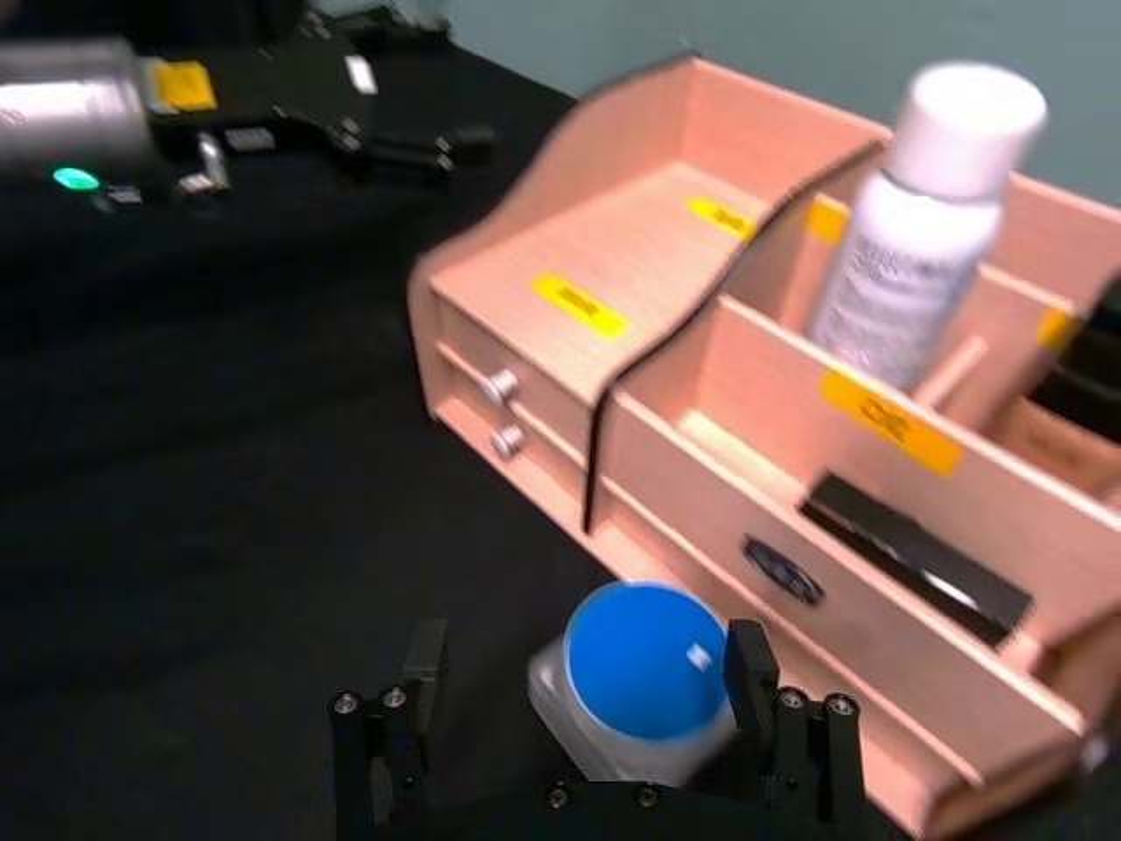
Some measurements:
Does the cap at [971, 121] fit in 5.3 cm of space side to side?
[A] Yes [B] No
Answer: A
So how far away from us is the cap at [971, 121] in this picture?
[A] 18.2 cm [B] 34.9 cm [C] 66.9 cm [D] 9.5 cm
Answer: A
